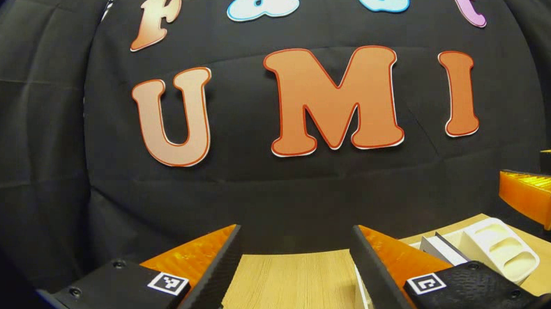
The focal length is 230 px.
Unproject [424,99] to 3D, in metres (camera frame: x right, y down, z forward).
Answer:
(0.437, -0.176, 0.533)

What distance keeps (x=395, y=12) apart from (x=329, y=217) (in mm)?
788

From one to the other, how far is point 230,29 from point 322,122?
1.446 feet

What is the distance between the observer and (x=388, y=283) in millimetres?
74

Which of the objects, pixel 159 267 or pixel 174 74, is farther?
pixel 174 74

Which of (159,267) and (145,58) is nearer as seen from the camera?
(159,267)

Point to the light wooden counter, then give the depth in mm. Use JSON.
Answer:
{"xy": [295, 297], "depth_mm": 486}

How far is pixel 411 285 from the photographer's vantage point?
6.3 centimetres

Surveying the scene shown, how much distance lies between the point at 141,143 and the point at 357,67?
766 mm

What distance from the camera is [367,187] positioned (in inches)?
24.55

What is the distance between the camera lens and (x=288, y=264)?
65.4cm

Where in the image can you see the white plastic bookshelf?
(501, 245)

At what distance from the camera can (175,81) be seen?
2.082 feet

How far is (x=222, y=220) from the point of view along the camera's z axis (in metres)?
0.712

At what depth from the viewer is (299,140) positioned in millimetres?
606

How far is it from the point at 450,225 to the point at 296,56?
0.859 meters

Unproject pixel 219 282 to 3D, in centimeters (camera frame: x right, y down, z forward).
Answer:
(-3.0, 7.6, 9.5)

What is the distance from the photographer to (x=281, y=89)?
23.08 inches

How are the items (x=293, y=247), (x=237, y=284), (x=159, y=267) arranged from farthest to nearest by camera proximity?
1. (x=293, y=247)
2. (x=237, y=284)
3. (x=159, y=267)
